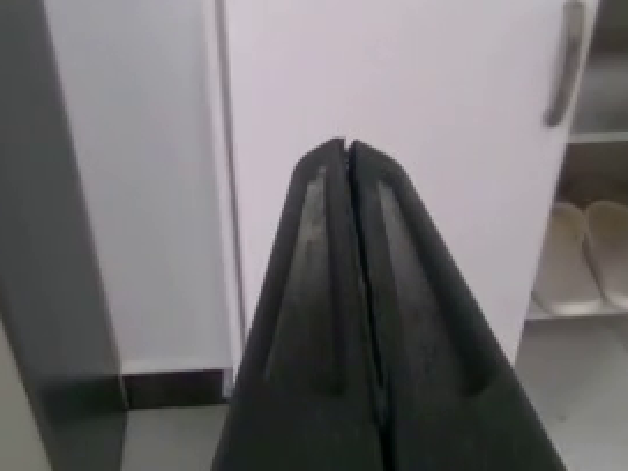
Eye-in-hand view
By my estimate, the spot at column 40, row 105 is 67.4cm from the camera.
A straight line from the pale slippers at column 601, row 255 to the spot at column 451, row 146 would be 32.1cm long.
The spot at column 116, row 141 and the spot at column 458, row 188 are 40.7cm apart.
A straight line from the spot at column 158, row 465 to the spot at column 40, row 105 would be 51.9cm long.
